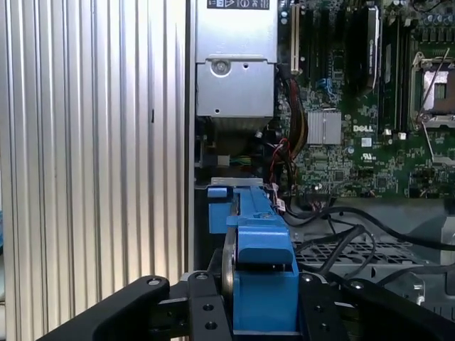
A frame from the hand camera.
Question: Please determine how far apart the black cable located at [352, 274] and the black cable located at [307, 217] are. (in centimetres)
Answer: 9.1 cm

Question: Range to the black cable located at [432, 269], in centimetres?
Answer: 26.1 cm

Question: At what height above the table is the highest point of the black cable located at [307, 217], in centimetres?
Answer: 3.1 cm

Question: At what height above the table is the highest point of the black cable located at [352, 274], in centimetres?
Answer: 10.2 cm

